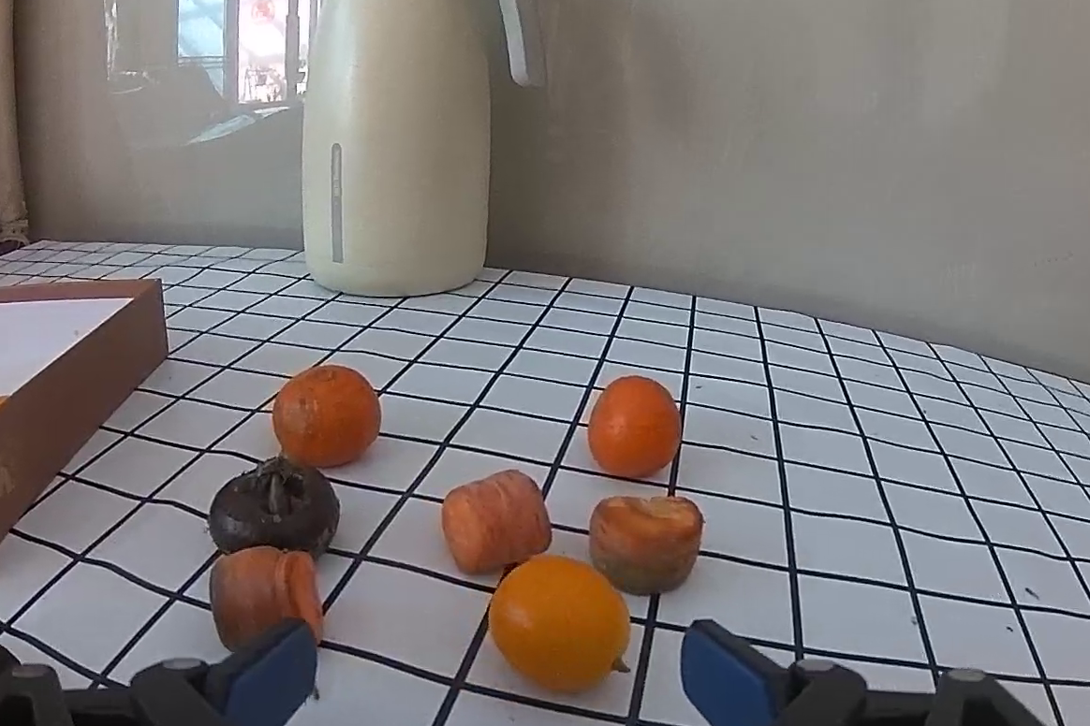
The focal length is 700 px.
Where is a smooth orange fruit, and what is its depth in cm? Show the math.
Position in the image: (557, 620)
Endpoints: (509, 573), (608, 672)
Span in pixels = sqrt((608 - 509)**2 + (672 - 573)**2) = 140 px
Physical span ~ 3.6 cm
Distance = focal length * physical span / span in pixels = 700 * 3.6 / 140 = 18.0 cm
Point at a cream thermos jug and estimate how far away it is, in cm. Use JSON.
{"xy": [396, 79], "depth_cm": 39.1}
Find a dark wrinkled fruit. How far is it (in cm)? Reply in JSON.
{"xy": [282, 506], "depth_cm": 20.7}
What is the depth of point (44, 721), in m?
0.07
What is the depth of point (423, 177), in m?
0.42
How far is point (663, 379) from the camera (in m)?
0.36
